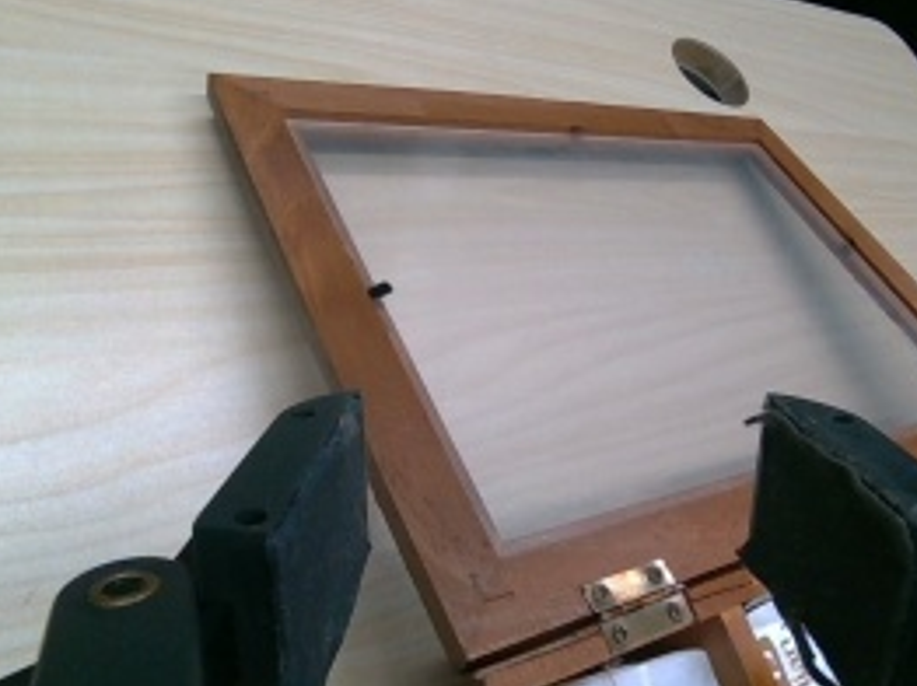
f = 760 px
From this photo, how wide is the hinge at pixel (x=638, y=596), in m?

0.015 m

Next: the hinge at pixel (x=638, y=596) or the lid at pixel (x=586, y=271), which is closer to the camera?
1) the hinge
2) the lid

1

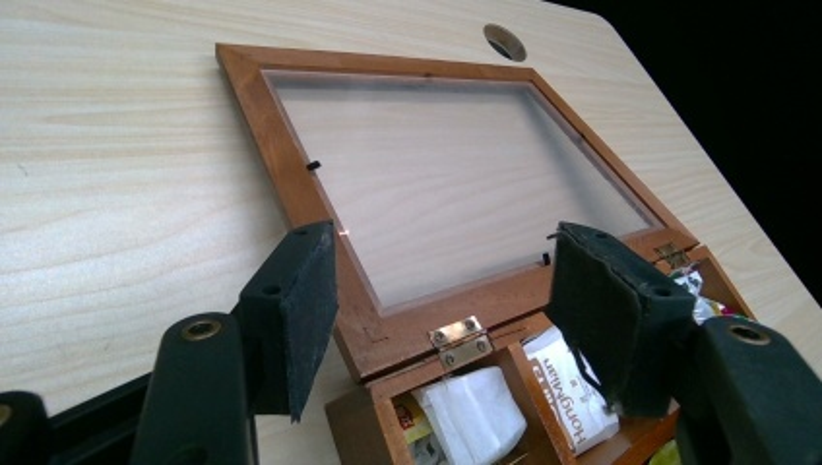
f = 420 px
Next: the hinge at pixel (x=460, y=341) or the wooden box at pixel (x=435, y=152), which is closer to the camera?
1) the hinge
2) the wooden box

1

